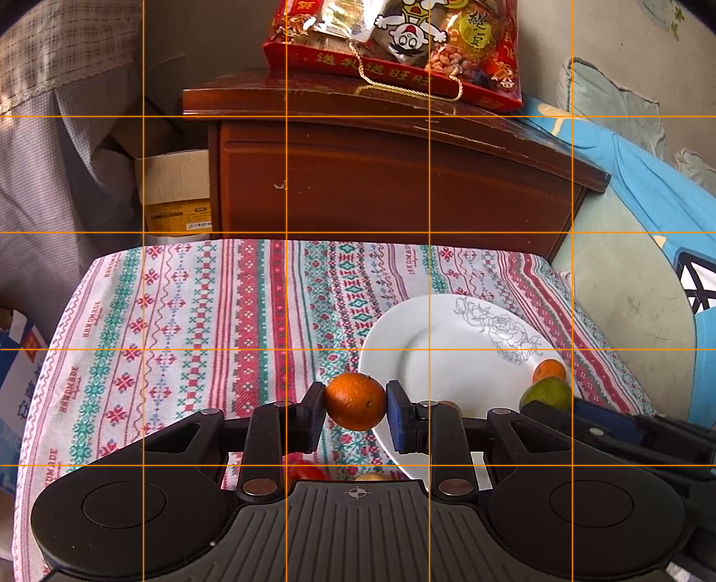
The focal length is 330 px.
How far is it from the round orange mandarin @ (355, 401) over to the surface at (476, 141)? about 27.6 cm
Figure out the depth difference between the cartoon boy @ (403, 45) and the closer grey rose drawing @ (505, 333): about 6.3 cm
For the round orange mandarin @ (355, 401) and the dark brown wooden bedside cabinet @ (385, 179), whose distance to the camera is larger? the dark brown wooden bedside cabinet
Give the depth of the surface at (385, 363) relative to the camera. about 24.9 cm
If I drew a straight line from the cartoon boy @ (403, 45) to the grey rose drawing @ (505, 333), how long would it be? about 41.2 cm
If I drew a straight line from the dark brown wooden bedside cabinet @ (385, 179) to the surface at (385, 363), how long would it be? about 18.4 cm
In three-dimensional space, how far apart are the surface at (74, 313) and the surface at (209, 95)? about 23.2 cm
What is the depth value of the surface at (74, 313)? about 22.7 cm
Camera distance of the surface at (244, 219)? about 32.5 cm
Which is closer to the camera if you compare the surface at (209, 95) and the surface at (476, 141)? the surface at (209, 95)
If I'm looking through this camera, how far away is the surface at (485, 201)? about 35.0 cm
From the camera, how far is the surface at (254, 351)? about 24.9 cm
